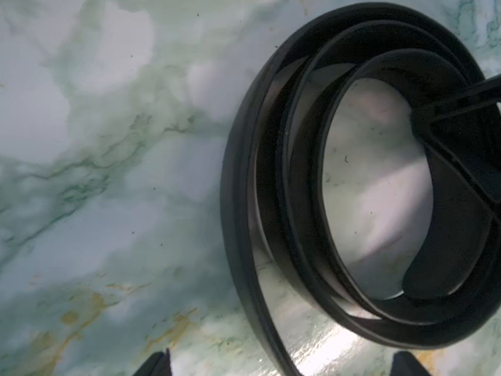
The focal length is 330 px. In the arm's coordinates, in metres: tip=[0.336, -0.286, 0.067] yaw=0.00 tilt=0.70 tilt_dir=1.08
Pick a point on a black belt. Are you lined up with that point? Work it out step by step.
Black belt: at (396, 48)
Spot straight below the gripper: (228, 324)
Error right in the image ≈ 0.076 m
Error up in the image ≈ 0.119 m
Image right, in the arm's axes = (cos(yaw), sin(yaw)) = (cos(0.00), sin(0.00)) = (1.000, 0.000)
Image up, in the arm's axes = (-sin(yaw), cos(yaw)) = (0.000, 1.000)
Move = error right * image right + error up * image up = 0.076 * (1.000, 0.000) + 0.119 * (0.000, 1.000) = (0.076, 0.119) m
New position = tip + move = (0.336, -0.286) + (0.076, 0.119) = (0.412, -0.167) m
Length of the move = sqrt(0.076^2 + 0.119^2) = 0.141 m
Lined up (within 0.02 m)? 0.141 >= 0.02, so no
